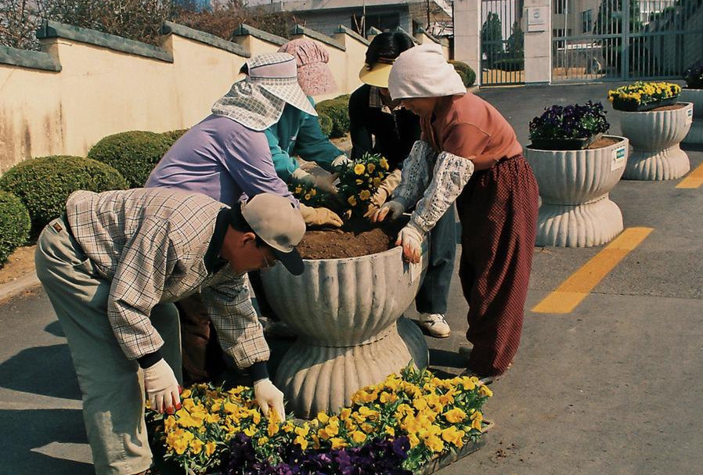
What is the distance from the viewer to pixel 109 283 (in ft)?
10.9

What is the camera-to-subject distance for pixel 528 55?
2452 centimetres

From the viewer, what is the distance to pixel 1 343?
5558 millimetres

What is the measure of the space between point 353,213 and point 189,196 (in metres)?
1.47

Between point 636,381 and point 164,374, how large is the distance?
8.29 feet

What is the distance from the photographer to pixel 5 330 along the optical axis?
19.1 ft

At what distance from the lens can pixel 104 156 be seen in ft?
32.0

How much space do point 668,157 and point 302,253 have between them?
23.2 ft

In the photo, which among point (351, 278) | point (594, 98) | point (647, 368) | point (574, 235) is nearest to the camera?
point (351, 278)

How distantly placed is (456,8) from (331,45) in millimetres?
7153

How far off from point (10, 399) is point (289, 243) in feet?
7.74

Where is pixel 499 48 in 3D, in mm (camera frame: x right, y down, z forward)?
(4237, -5417, 25289)

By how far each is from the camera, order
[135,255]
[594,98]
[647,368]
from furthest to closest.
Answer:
[594,98]
[647,368]
[135,255]

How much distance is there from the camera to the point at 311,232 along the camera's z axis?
4.34m

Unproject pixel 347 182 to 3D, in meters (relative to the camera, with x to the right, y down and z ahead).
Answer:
(-0.02, -0.29, 4.61)

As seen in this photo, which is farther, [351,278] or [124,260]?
[351,278]

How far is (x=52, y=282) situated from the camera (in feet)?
10.8

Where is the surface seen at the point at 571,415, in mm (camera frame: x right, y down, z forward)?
(1047, 852, 4174)

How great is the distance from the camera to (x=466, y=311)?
5.95m

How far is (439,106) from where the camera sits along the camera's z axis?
4342mm

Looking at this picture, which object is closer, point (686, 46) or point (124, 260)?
point (124, 260)

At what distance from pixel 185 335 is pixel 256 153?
1042 mm

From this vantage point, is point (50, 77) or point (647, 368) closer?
point (647, 368)
